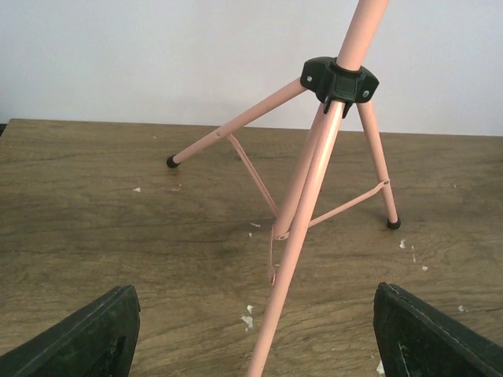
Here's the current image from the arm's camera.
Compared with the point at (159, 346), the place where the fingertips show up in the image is higher.
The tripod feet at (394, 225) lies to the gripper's right.
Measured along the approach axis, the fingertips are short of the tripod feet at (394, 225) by 34.5 cm.
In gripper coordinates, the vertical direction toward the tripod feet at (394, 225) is down.
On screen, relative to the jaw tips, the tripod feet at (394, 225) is higher.
